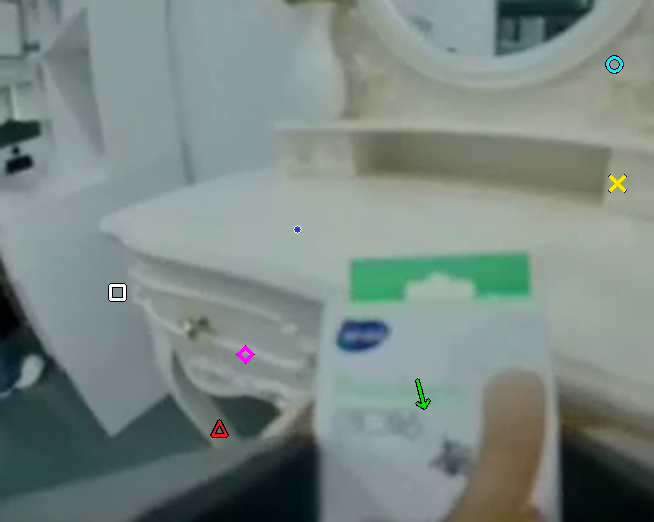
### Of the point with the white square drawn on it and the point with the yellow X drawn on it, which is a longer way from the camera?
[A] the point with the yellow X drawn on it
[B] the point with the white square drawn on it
B

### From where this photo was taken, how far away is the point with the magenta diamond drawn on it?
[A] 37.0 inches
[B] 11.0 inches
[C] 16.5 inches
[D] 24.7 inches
C

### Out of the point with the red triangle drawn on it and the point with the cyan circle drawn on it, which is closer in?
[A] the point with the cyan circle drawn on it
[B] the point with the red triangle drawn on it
A

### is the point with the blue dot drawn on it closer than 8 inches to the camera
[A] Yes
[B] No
B

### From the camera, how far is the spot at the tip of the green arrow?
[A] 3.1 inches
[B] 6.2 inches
A

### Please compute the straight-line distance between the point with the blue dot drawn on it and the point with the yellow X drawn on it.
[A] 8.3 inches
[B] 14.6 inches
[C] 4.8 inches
B

